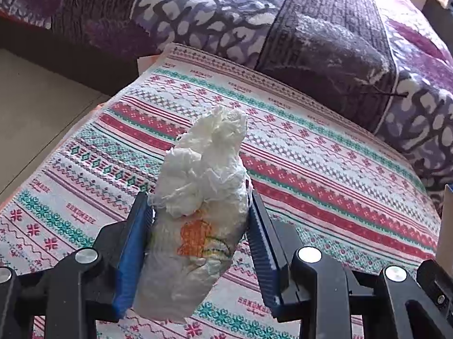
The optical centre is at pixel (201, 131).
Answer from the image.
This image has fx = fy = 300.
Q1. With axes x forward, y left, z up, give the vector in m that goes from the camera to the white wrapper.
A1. [0.108, -0.002, -0.025]

